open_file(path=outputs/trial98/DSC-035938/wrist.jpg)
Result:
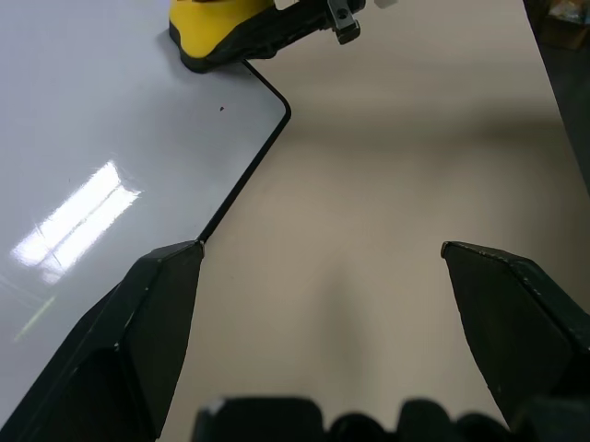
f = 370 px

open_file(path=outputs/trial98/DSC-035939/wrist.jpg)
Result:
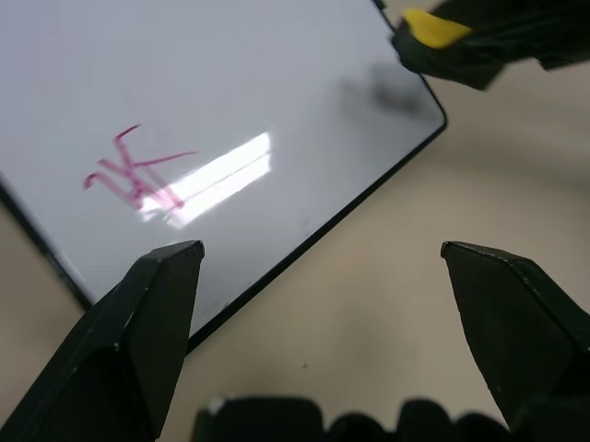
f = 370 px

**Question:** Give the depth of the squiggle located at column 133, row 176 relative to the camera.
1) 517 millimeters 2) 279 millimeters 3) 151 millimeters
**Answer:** 3

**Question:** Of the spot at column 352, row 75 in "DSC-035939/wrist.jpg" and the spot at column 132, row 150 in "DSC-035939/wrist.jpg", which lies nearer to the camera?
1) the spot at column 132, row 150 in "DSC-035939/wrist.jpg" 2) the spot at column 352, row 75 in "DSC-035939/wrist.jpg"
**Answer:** 1

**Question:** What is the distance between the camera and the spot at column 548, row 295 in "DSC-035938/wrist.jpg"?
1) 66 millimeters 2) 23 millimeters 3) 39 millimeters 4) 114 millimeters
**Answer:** 1

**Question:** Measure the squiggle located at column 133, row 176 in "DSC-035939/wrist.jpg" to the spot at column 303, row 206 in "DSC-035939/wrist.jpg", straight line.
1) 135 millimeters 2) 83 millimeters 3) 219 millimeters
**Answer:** 2

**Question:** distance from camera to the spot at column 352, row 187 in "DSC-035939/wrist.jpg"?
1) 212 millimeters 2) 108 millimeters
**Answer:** 1

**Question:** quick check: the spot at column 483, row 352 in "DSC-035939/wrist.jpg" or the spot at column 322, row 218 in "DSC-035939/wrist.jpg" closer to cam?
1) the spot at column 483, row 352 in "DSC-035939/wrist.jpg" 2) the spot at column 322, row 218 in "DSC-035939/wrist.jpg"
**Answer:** 1

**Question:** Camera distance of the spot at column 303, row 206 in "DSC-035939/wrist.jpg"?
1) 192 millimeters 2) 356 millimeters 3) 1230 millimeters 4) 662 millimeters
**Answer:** 1

